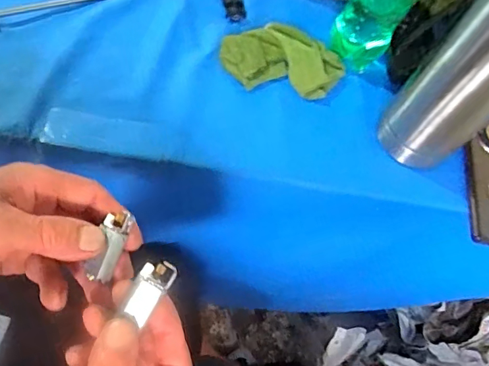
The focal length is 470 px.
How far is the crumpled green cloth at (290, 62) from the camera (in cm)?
50.0
